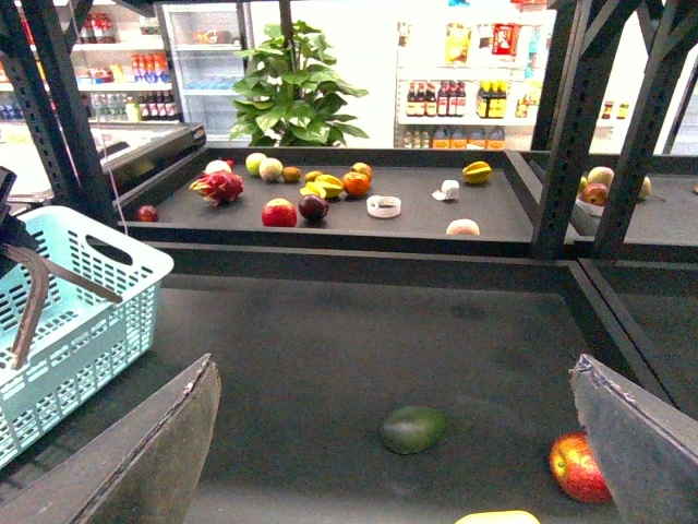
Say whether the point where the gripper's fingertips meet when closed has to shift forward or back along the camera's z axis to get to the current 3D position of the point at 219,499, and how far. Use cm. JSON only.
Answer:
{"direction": "forward", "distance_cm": 43.0}

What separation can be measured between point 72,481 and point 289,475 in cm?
54.9

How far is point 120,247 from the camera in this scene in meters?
0.712

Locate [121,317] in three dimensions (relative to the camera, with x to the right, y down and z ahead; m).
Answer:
(-0.336, 0.074, 0.637)

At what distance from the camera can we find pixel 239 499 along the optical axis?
0.532 meters

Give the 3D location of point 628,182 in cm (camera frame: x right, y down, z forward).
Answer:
(54.7, -16.5, 84.3)

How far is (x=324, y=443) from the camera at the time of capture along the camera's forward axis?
597 millimetres

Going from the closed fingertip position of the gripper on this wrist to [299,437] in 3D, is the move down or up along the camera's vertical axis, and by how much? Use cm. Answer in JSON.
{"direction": "down", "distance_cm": 21.6}

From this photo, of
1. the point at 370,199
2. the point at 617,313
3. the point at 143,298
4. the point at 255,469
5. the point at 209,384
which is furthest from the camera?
the point at 370,199

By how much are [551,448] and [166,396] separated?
2.043 ft

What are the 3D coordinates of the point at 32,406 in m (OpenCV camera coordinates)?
(-0.410, 0.180, 0.556)

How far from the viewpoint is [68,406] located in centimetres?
61.6

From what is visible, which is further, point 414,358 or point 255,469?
point 414,358

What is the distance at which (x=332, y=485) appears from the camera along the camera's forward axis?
0.544 metres

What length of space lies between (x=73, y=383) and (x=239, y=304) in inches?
13.32

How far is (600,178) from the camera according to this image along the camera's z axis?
1438 mm

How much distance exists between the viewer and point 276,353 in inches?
29.86

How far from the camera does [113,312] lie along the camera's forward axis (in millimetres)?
616

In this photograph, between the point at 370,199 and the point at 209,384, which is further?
the point at 370,199

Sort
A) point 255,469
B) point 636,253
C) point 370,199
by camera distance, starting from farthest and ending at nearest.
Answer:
point 370,199
point 636,253
point 255,469

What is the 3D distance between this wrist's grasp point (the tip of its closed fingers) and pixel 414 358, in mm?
663

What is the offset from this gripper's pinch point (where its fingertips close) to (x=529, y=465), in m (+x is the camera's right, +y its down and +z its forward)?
(0.226, 0.235, 0.459)

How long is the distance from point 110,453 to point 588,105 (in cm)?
89.2

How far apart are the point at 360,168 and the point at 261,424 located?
98.0 centimetres

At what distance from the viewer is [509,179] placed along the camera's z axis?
1.483 m

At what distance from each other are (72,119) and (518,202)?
1.180 metres

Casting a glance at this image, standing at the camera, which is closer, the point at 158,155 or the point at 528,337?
the point at 528,337
